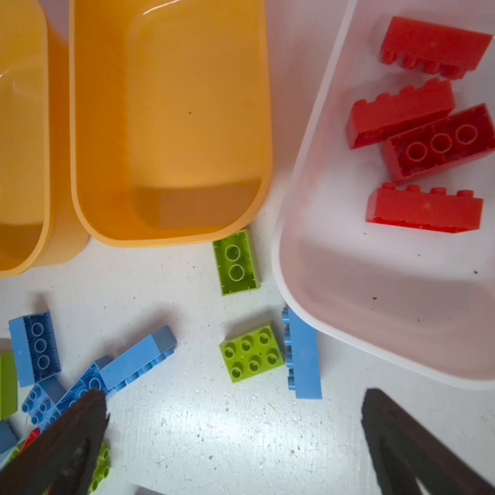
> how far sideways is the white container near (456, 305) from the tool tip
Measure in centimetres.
17.3 centimetres right
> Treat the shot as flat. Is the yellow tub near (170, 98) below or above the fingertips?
above
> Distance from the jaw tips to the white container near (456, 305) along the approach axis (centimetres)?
approximately 10.5 centimetres
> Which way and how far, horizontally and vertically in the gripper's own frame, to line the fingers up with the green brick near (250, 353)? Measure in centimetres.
1.8 centimetres right, 9.1 centimetres down
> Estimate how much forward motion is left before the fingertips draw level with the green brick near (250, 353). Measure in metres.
approximately 0.107 metres
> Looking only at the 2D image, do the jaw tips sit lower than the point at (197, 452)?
no
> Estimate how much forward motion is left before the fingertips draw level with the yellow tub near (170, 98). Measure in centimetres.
approximately 24.6 centimetres
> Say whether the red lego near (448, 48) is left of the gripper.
no
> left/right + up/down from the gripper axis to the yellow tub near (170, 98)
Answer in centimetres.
5.6 centimetres left, 8.6 centimetres up
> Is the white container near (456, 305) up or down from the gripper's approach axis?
down
